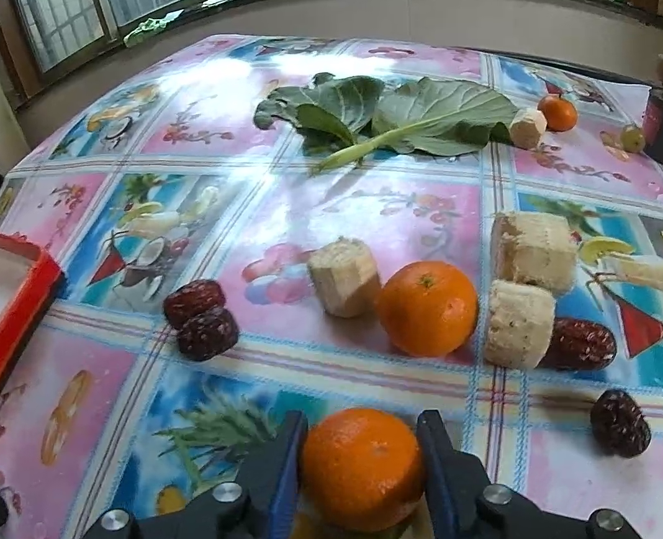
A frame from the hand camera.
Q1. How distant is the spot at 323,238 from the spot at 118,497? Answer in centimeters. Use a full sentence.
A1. The distance from the spot at 118,497 to the spot at 323,238 is 15.1 centimeters.

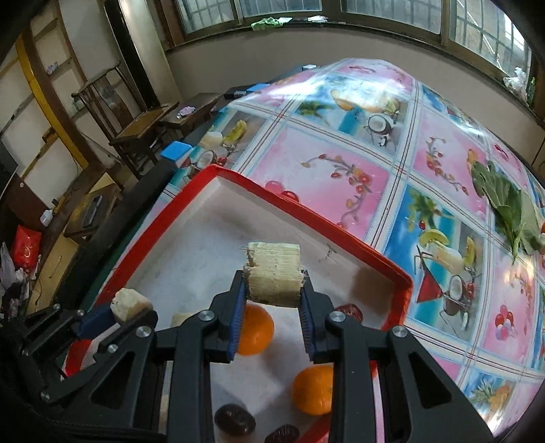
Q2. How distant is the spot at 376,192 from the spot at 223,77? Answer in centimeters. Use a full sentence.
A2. The distance from the spot at 223,77 to the spot at 376,192 is 147.9 centimeters.

